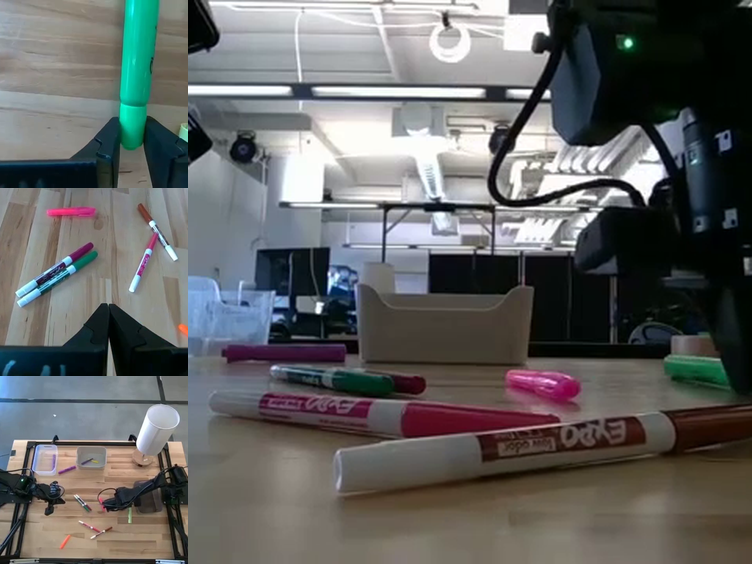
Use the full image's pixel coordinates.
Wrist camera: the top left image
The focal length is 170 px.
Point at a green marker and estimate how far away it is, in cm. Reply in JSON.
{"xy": [139, 73], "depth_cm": 8.4}
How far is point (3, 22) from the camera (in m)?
0.090
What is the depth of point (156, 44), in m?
0.103
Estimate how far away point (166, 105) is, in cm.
11.2
